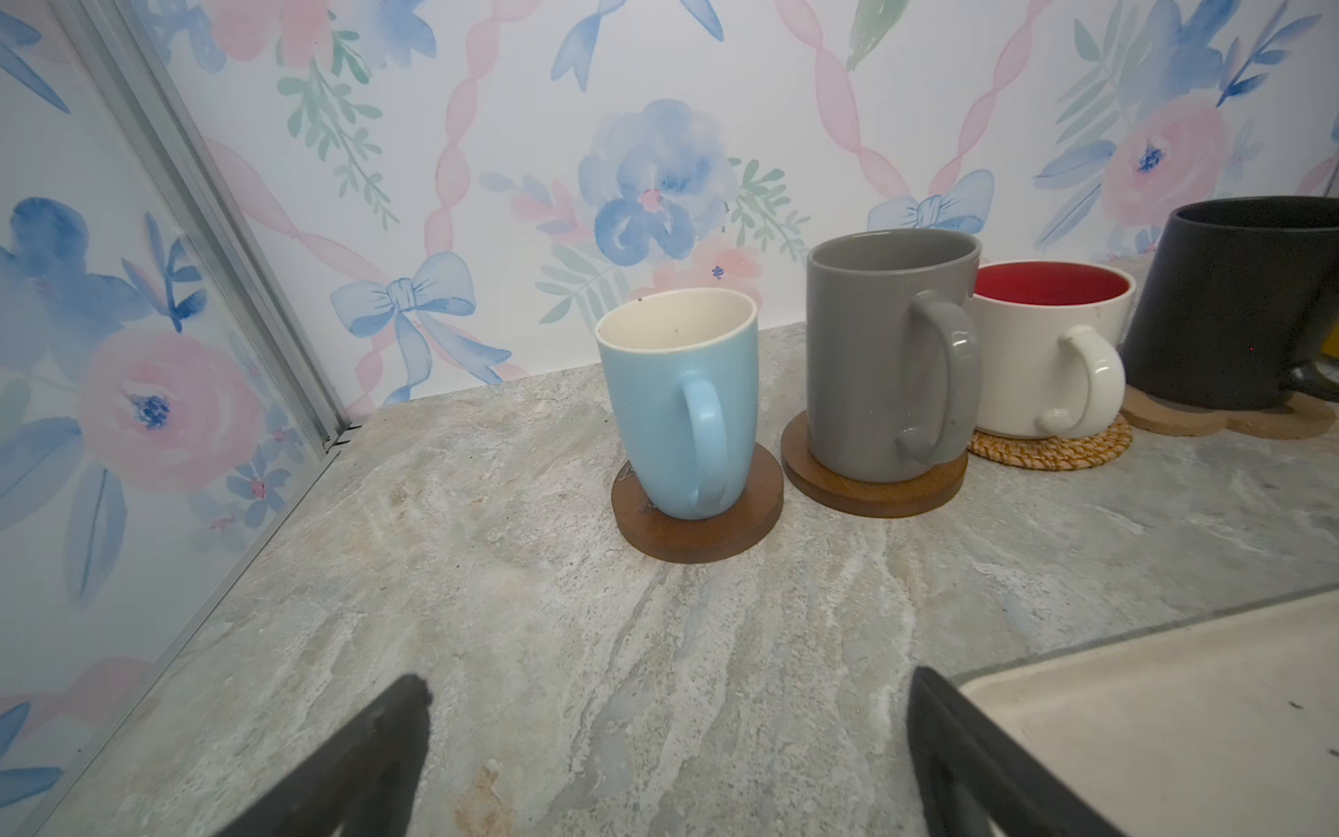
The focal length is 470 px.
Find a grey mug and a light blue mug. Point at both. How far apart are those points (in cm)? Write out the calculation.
Grey mug: pixel (895, 358), depth ≈ 23.0 cm
Light blue mug: pixel (662, 388), depth ≈ 21.3 cm
Gap across the image ≈ 11.5 cm
Depth gap = 23.0 - 21.3 = 1.7 cm
Straight-line distance = sqrt(gap across the image^2 + depth gap^2) = sqrt(11.5^2 + 1.7^2) = 11.6 cm
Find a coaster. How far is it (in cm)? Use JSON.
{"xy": [681, 542], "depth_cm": 25.9}
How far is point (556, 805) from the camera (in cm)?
17.5
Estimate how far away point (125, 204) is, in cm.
36.3
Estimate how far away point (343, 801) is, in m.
0.070
